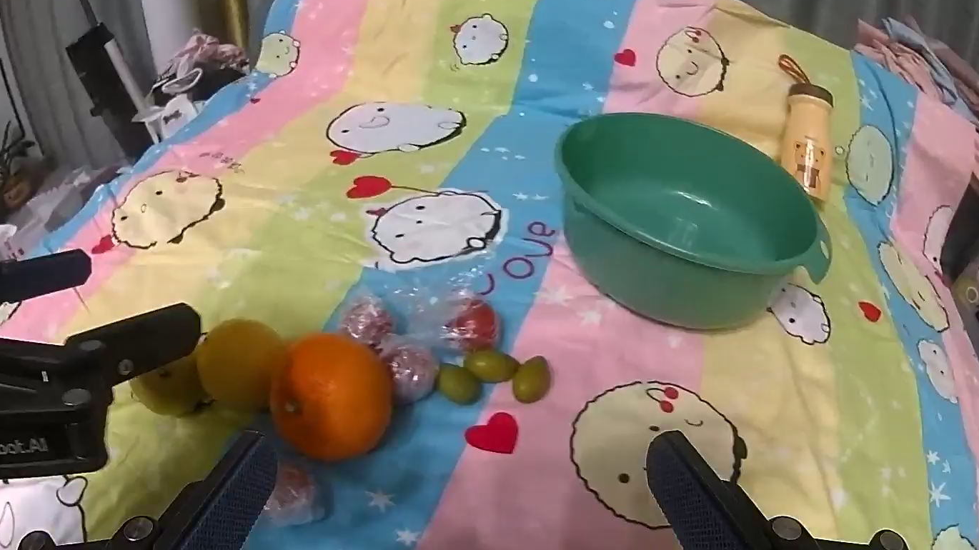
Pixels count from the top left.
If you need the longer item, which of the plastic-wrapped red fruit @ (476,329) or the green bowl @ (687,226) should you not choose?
the plastic-wrapped red fruit
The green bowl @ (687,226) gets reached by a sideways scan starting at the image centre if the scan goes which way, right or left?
right
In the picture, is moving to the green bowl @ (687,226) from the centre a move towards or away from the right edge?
towards
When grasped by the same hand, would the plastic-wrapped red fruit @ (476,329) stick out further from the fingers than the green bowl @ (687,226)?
no
